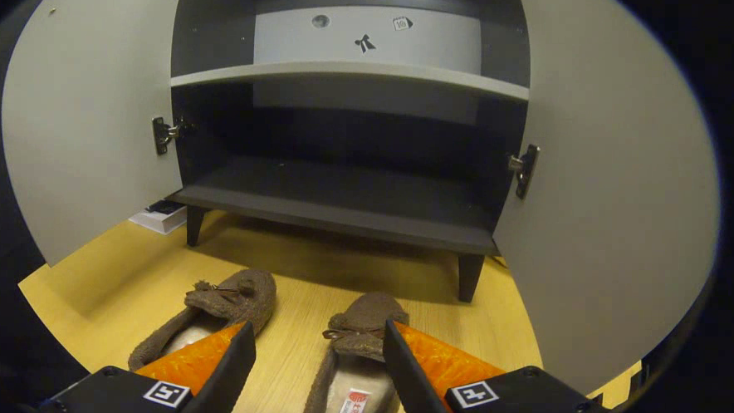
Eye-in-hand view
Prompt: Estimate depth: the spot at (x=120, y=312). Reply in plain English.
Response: Looking through the camera, the spot at (x=120, y=312) is about 20.8cm away.

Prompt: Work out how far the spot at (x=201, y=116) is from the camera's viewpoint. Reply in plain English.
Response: The distance between the lens and the spot at (x=201, y=116) is 36.2cm.

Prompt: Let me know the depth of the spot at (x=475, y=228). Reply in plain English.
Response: In this image, the depth of the spot at (x=475, y=228) is roughly 33.2cm.

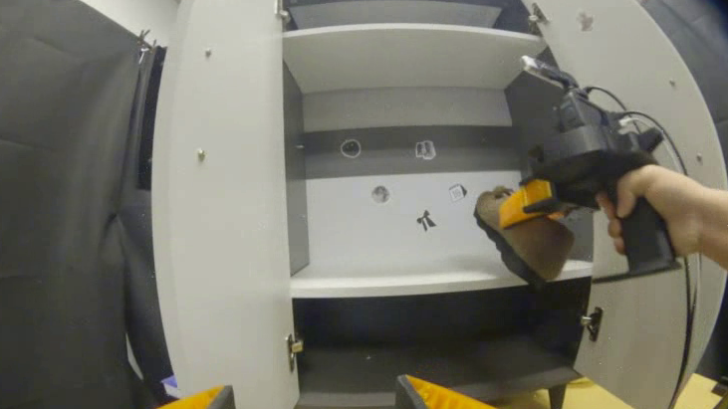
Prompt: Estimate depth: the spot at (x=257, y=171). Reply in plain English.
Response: Looking through the camera, the spot at (x=257, y=171) is about 31.9cm away.

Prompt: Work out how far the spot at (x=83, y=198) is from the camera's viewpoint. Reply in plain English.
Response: The distance between the lens and the spot at (x=83, y=198) is 70.6cm.

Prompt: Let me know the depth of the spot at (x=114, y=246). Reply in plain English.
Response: In this image, the depth of the spot at (x=114, y=246) is roughly 80.8cm.

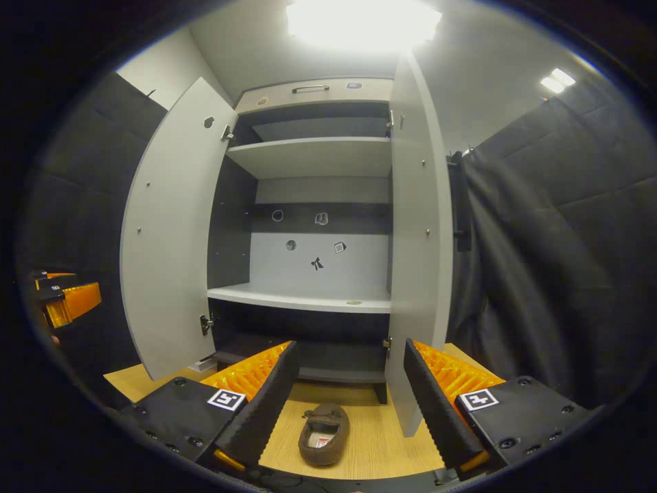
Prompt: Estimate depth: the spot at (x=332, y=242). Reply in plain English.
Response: Looking through the camera, the spot at (x=332, y=242) is about 79.5cm away.

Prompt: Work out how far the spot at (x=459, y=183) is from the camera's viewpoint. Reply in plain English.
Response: The distance between the lens and the spot at (x=459, y=183) is 122.5cm.

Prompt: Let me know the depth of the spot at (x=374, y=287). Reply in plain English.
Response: In this image, the depth of the spot at (x=374, y=287) is roughly 76.0cm.

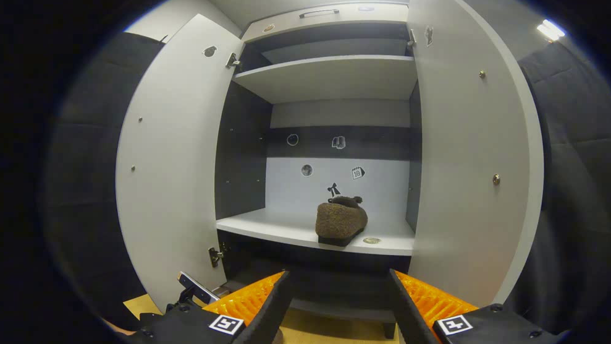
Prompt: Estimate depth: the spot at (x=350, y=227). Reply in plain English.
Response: Looking through the camera, the spot at (x=350, y=227) is about 36.2cm away.

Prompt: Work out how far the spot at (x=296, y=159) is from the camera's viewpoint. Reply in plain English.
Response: The distance between the lens and the spot at (x=296, y=159) is 73.3cm.

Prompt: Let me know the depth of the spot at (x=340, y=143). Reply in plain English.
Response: In this image, the depth of the spot at (x=340, y=143) is roughly 68.2cm.

